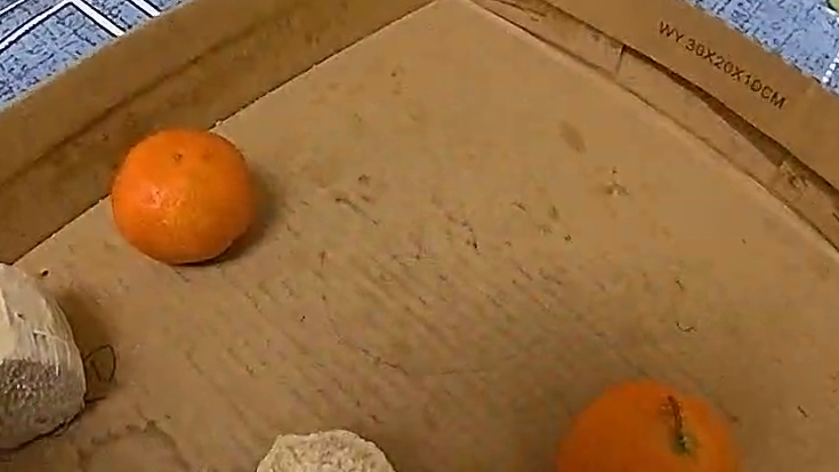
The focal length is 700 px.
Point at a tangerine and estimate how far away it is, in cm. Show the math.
Position in the image: (186, 199)
Edges: (110, 197), (255, 197)
Size in the image = 255 - 110 = 145 px
Actual size: about 3.3 cm
Depth = focal length * actual size / size in the image = 700 * 3.3 / 145 = 15.9 cm
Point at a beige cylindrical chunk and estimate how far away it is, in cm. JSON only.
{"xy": [1, 380], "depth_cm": 12.3}
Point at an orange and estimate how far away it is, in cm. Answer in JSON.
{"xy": [648, 466], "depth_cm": 10.5}
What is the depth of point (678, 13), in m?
0.164
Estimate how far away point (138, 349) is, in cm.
15.3
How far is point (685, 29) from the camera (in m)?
0.165
